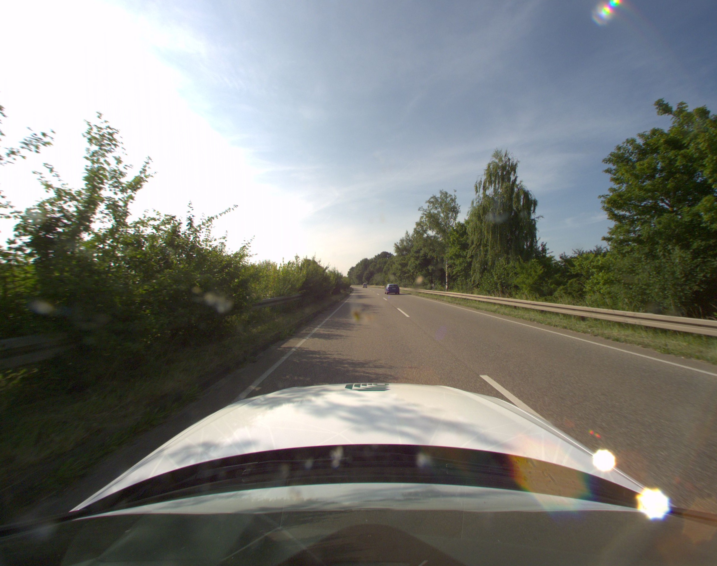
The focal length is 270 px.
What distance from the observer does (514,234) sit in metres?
20.7

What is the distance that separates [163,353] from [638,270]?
1350cm

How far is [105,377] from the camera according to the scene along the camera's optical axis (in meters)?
3.66

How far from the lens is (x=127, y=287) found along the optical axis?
3376 millimetres

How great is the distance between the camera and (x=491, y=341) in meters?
6.83

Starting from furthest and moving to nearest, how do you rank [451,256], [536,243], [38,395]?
1. [451,256]
2. [536,243]
3. [38,395]

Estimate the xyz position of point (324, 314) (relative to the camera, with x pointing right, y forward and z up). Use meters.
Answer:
(-2.05, 13.91, -1.67)

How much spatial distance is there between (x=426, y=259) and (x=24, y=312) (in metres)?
36.9

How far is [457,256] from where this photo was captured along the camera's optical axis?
25.7 m

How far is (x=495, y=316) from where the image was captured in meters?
11.8

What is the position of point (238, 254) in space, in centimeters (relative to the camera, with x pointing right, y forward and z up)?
(-329, 704, 69)

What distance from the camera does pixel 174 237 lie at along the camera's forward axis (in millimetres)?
4968

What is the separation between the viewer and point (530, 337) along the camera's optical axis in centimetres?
724

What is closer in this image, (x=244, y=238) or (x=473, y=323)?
(x=244, y=238)

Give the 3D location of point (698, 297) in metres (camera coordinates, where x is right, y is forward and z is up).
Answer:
(11.52, 9.23, -0.54)

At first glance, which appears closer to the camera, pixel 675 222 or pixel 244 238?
pixel 244 238

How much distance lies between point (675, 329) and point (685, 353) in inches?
42.3

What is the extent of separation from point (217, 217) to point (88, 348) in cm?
263

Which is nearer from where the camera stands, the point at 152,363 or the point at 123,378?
the point at 123,378

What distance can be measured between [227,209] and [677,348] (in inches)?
370

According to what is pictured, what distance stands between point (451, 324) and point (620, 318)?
14.9ft

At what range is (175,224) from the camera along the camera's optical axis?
487 centimetres

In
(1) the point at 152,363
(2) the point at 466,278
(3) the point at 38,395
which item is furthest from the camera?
(2) the point at 466,278
